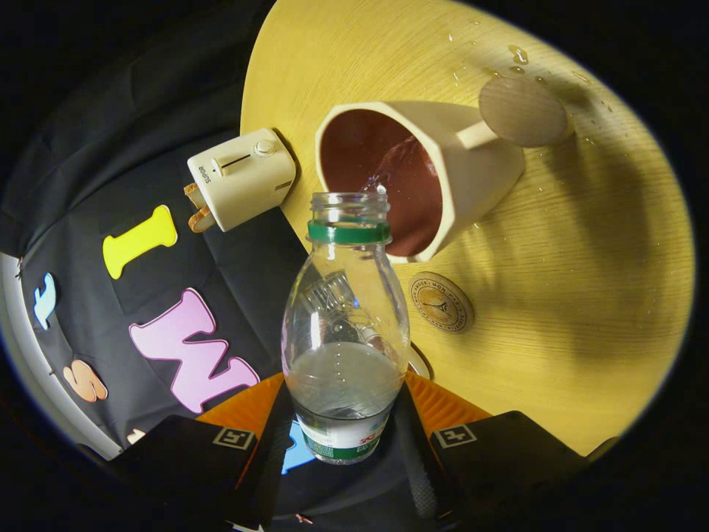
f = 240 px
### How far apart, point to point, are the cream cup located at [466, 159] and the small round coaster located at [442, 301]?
23.3 centimetres.

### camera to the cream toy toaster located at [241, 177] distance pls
31.3 centimetres.

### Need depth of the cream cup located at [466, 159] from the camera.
6.9 centimetres.

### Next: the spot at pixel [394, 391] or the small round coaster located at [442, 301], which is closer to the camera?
The spot at pixel [394, 391].

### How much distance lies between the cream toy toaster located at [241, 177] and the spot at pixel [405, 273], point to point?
28.7 centimetres.

